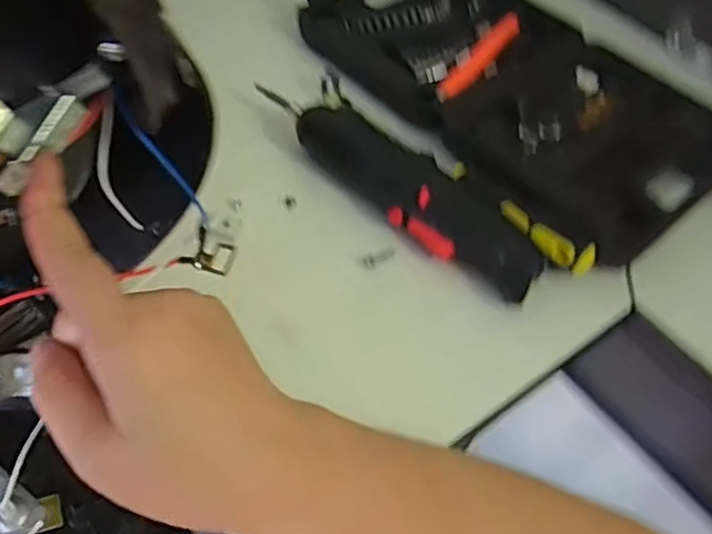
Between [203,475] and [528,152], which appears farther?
[528,152]

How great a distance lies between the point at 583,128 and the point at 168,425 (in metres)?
0.43

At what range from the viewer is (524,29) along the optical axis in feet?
1.92

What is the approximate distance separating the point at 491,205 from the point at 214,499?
0.924 feet

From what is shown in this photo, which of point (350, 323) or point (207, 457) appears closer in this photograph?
point (207, 457)

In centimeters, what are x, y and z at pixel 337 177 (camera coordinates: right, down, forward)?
(-1.4, -6.3, 44.8)

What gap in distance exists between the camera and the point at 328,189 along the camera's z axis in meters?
0.45

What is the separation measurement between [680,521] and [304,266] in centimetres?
36.1

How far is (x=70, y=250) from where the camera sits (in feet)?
0.69

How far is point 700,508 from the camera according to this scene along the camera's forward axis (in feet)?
1.72

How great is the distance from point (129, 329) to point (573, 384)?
17.68 inches

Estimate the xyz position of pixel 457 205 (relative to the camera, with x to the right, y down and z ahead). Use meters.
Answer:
(0.065, -0.041, 0.425)

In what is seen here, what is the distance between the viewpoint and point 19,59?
8.68 inches

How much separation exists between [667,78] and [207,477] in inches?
21.12

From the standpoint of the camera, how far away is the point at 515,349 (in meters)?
0.40

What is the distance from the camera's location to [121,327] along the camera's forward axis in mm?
199

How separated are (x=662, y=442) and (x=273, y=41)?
44.2cm

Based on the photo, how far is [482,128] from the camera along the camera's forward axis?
482 millimetres

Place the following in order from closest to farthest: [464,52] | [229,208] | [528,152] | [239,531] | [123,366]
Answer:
[123,366] → [239,531] → [229,208] → [528,152] → [464,52]

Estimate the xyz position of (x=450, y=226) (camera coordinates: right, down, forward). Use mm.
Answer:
(60, -27, 420)

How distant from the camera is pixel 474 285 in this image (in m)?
0.41

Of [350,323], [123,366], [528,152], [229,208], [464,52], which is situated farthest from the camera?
[464,52]

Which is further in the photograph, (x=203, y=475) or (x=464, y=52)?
(x=464, y=52)
